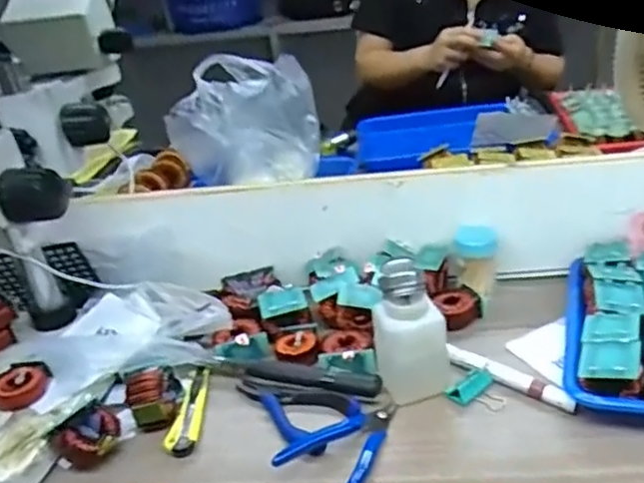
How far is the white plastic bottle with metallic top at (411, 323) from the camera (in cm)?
55.1
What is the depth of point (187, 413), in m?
0.569
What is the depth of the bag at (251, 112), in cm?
93.5
